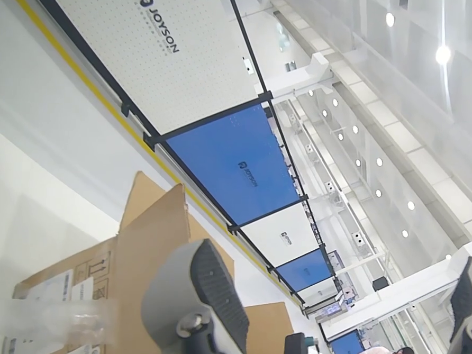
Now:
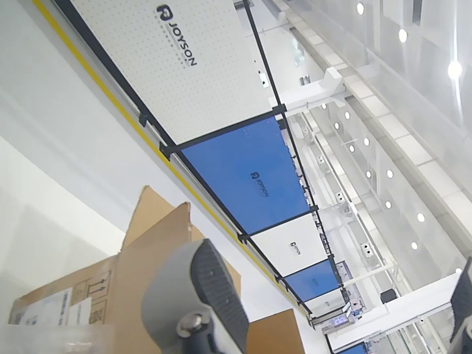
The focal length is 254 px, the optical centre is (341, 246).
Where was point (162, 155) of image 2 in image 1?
[147, 146]
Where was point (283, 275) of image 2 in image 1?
[275, 266]
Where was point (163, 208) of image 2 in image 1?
[156, 192]
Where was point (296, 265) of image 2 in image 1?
[288, 256]
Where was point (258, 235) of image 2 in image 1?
[248, 225]
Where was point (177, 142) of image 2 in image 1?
[161, 132]
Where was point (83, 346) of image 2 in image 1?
[90, 319]
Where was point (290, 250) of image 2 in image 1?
[281, 240]
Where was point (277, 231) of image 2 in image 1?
[267, 221]
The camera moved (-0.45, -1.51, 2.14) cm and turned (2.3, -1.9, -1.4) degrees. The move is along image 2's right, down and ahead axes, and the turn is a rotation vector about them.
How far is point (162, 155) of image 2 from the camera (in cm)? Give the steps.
Same point in image 1: (147, 146)
Lens distortion: too large to triangulate
Estimated depth ≈ 214.0 cm
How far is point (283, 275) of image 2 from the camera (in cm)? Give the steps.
Same point in image 1: (275, 266)
Lens distortion: small
Corrected for the turn = (275, 266) rotated by (-2.3, 1.9, 1.4) degrees = (283, 275)
Shift in x = 283 - 283 = 0 px, too small to triangulate
Estimated depth ≈ 434.4 cm
